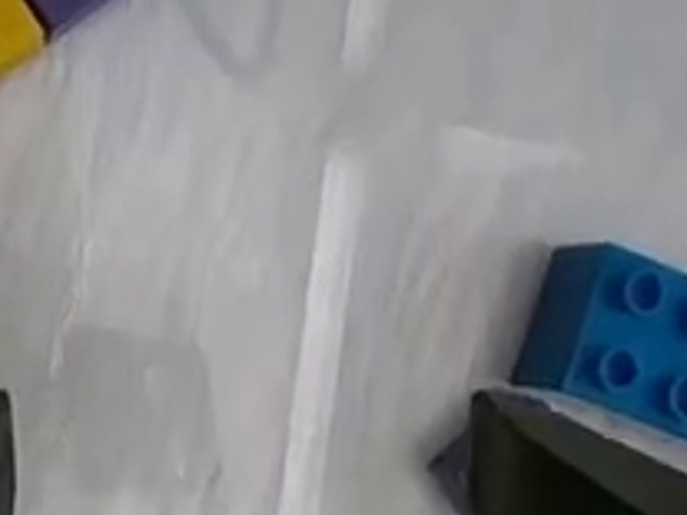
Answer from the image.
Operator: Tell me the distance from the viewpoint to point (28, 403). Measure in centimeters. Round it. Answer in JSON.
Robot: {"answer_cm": 20}
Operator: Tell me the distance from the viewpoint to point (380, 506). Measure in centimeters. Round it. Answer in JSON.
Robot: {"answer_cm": 23}
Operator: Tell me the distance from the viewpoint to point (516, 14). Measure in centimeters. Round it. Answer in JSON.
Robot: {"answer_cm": 25}
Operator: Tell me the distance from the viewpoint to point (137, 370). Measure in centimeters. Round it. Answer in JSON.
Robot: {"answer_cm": 21}
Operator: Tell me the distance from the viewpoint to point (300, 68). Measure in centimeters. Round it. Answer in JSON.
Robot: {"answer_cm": 23}
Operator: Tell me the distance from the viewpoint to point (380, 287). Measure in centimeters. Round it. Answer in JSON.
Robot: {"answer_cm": 23}
